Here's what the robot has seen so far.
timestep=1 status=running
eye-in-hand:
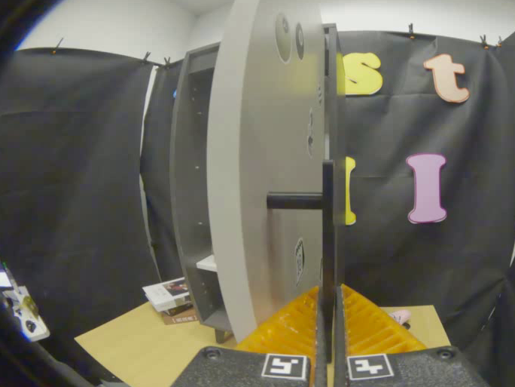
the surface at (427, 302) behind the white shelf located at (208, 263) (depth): 15.9 cm
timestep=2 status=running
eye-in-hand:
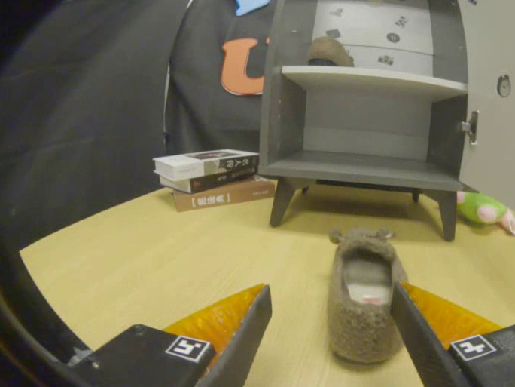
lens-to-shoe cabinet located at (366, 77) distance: 34.9 cm
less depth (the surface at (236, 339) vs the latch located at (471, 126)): the surface at (236, 339)
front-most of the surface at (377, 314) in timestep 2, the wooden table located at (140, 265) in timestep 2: the surface at (377, 314) in timestep 2
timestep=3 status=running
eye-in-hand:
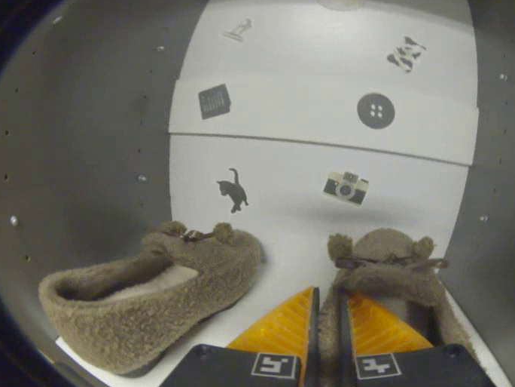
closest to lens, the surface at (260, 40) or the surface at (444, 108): the surface at (444, 108)
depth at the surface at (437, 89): 17.4 cm
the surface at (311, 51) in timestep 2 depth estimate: 38.6 cm
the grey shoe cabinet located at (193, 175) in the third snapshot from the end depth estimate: 62.7 cm
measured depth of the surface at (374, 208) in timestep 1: 86.2 cm
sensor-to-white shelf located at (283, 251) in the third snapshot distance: 27.2 cm
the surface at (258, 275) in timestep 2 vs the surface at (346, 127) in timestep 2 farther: the surface at (346, 127) in timestep 2
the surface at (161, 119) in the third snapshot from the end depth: 119.4 cm
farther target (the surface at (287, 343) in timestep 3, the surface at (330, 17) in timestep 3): the surface at (330, 17) in timestep 3
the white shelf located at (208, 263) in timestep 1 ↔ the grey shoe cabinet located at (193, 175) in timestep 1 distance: 26.0 cm
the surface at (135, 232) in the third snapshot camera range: 25.1 cm
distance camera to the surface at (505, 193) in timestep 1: 55.8 cm
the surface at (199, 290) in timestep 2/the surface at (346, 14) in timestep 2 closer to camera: the surface at (199, 290) in timestep 2
